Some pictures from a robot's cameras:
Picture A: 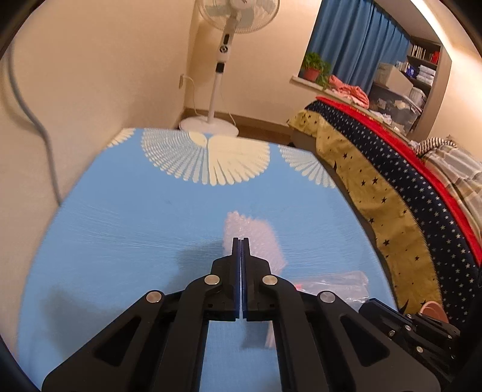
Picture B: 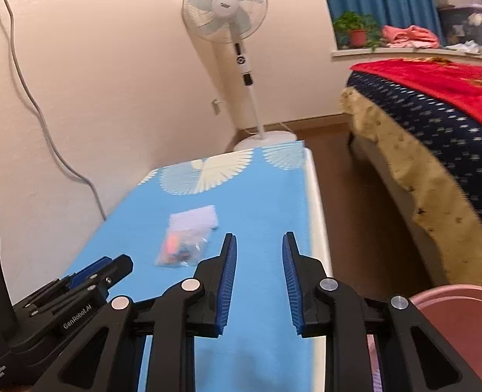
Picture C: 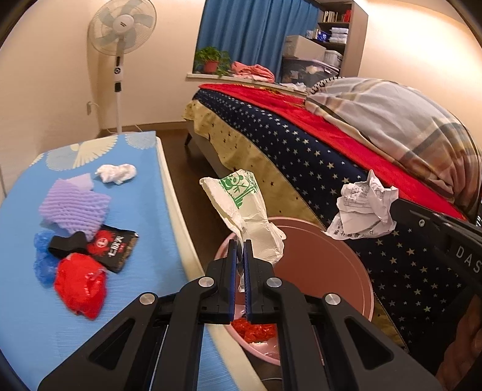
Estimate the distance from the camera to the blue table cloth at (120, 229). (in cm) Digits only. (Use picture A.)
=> 17.6
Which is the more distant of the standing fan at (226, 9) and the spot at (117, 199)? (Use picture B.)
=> standing fan at (226, 9)
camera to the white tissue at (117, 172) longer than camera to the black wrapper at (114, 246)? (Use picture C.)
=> Yes.
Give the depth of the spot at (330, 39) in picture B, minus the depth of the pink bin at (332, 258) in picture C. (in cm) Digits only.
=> 84.1
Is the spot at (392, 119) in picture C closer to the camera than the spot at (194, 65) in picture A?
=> Yes.
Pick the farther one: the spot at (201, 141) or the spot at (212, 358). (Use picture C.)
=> spot at (201, 141)
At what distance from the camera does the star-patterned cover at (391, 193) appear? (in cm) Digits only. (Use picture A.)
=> 40.1
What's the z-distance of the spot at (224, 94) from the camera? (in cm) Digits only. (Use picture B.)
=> 146.4
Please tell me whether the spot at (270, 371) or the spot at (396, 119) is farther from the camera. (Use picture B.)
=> spot at (396, 119)
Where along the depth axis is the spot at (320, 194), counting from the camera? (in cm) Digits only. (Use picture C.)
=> 33.1
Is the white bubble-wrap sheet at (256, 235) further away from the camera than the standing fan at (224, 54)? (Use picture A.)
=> No.
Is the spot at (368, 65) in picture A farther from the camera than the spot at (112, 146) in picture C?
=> Yes.
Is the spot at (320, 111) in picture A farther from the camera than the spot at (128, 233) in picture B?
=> Yes.
